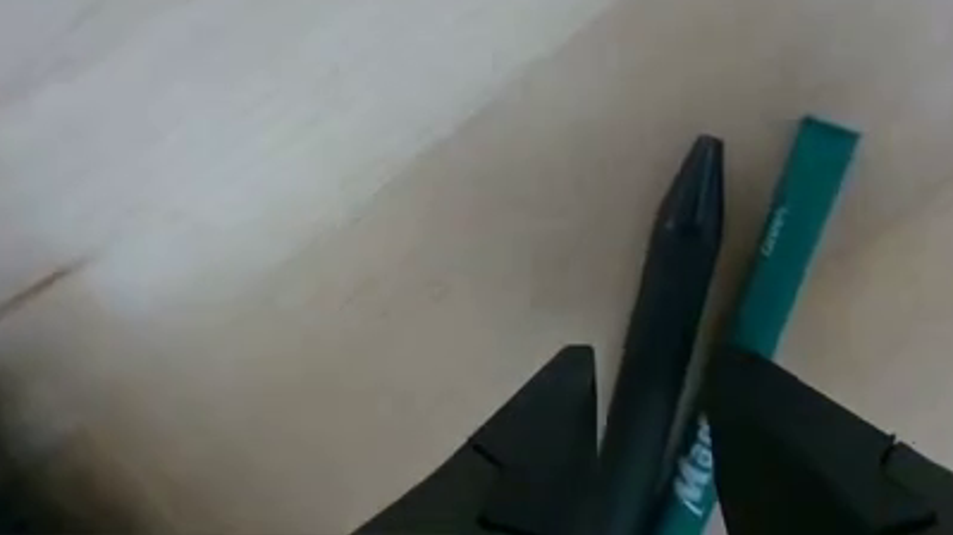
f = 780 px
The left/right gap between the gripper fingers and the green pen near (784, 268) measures 19mm to the right.
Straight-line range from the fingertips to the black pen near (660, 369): 4mm.
